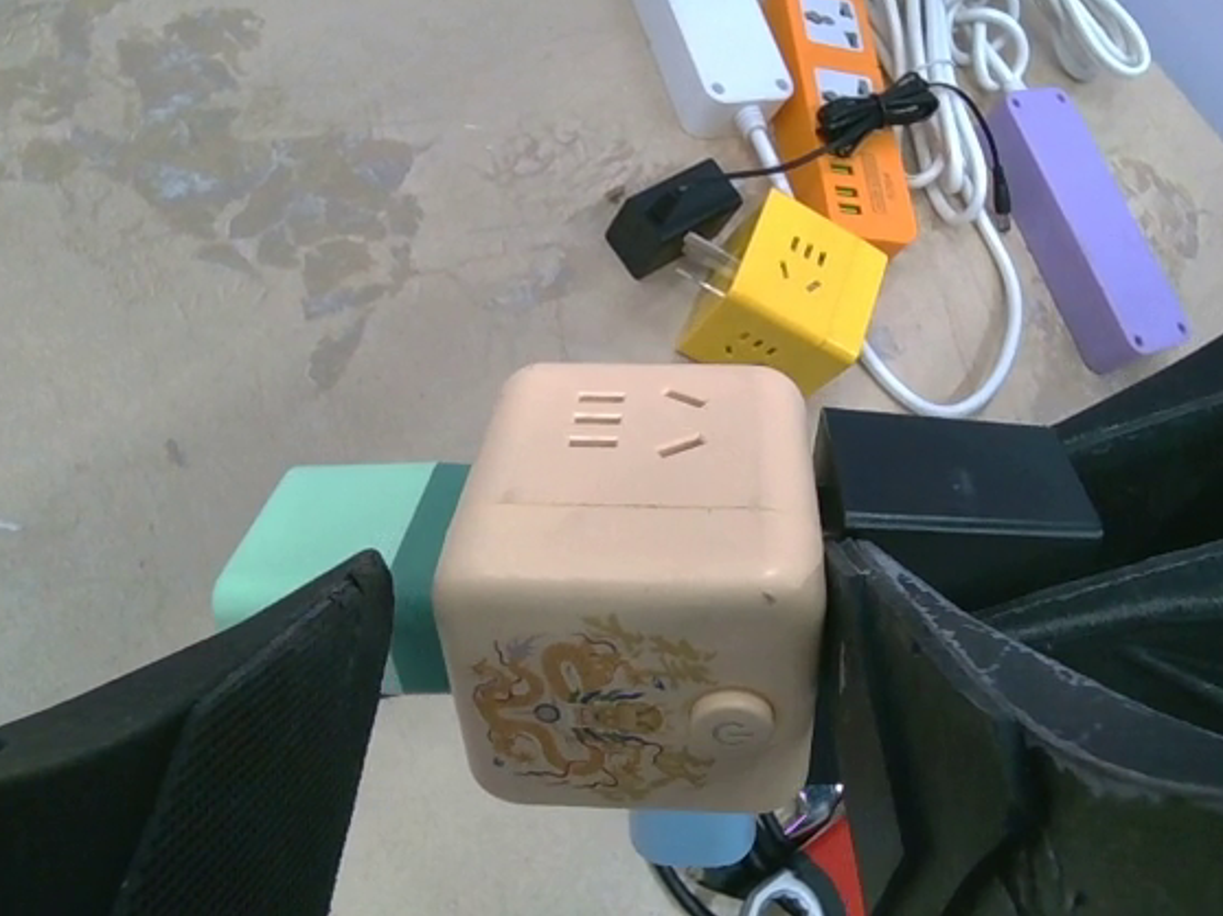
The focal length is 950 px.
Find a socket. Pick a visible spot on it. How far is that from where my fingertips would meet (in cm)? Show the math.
Where the fingertips would meet: pixel (616, 557), depth ~ 14.8 cm
Socket: pixel (645, 463), depth ~ 13.8 cm
Ahead = object depth - fingertip depth = 13.8 - 14.8 = -1.0 cm
Right of the fingertips ~ 0.5 cm
Down from the fingertips ~ -1.5 cm
Distance = sqrt(ahead**2 + right**2 + down**2) = sqrt((-1.0)**2 + 0.5**2 + (-1.5)**2) = 1.9 cm
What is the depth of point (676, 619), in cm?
12.4
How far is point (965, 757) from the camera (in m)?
0.095
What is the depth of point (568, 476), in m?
0.135
